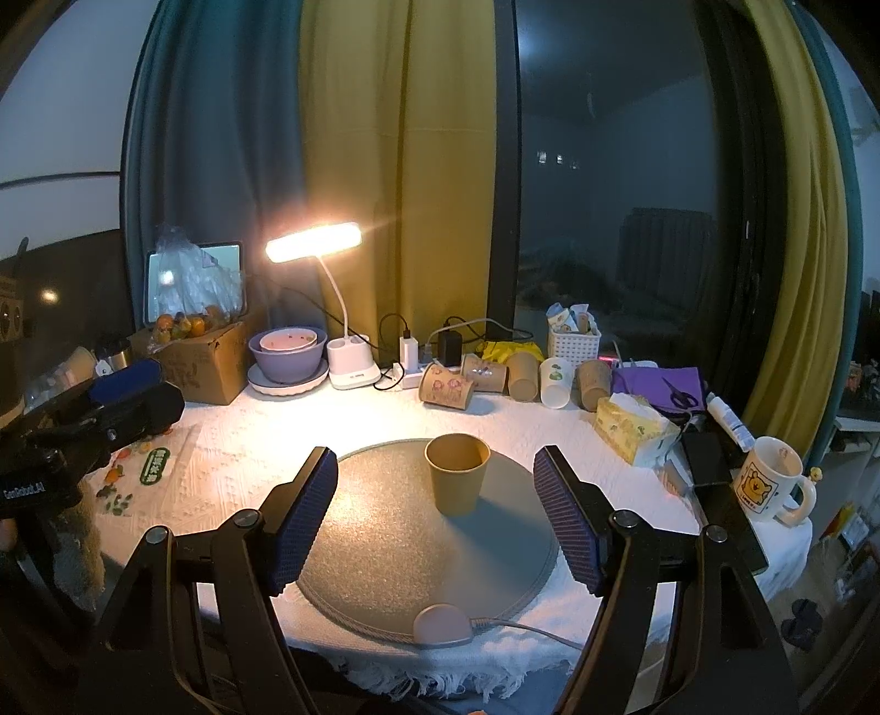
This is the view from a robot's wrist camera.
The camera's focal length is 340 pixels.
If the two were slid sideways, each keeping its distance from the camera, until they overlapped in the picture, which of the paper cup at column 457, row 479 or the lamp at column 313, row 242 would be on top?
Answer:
The paper cup.
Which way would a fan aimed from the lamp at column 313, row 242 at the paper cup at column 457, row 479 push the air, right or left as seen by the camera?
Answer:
Right.
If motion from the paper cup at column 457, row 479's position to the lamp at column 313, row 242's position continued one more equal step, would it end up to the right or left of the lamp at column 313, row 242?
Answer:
Left.
